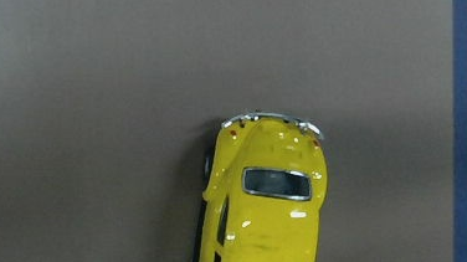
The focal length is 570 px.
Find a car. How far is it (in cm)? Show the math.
Pixel: (266, 176)
Opposite edges: (196, 235), (315, 253)
Apparent size = √((315 − 196)² + (253 − 235)²) = 120 px
True size ≈ 4.3 cm
Distance = focal length × true size ÷ apparent size = 570 × 4.3 ÷ 120 = 20.4 cm
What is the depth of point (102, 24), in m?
0.222
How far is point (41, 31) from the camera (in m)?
0.221
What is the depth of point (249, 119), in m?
0.218
